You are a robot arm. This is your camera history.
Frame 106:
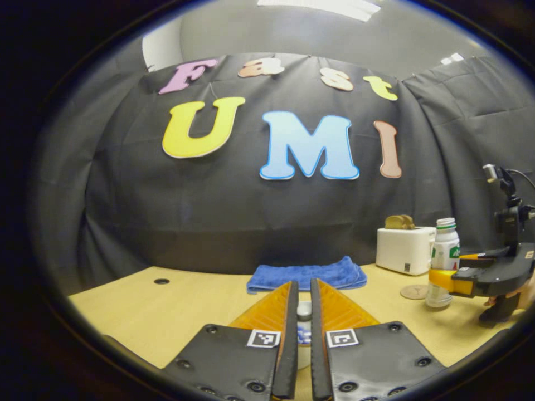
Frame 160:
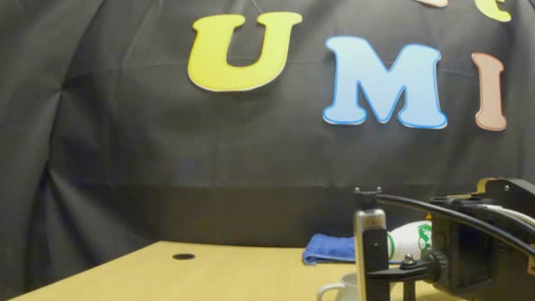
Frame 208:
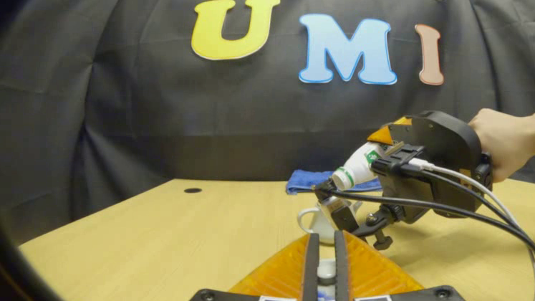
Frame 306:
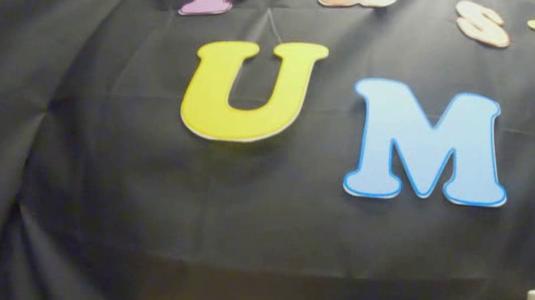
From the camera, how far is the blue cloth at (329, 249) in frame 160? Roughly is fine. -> 64 centimetres
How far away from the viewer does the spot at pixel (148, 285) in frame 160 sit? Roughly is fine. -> 47 centimetres
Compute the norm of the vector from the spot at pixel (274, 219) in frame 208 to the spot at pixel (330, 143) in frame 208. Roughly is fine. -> 41 centimetres
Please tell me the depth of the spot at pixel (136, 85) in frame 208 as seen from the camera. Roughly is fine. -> 79 centimetres
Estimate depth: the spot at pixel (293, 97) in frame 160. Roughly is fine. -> 82 centimetres
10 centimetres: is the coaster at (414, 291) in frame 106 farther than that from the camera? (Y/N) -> Y
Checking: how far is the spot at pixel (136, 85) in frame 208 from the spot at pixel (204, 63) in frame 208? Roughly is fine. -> 32 centimetres
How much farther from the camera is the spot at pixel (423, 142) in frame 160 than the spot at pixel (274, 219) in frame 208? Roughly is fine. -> 27 centimetres
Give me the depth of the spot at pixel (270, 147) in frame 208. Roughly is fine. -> 80 centimetres
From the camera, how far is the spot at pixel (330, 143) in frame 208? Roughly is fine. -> 78 centimetres
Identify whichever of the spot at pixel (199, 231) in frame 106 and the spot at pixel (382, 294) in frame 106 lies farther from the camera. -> The spot at pixel (199, 231) in frame 106
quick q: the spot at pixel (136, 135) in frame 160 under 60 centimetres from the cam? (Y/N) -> N
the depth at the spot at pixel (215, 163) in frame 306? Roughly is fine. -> 72 centimetres
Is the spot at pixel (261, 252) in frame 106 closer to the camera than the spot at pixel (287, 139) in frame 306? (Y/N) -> Y
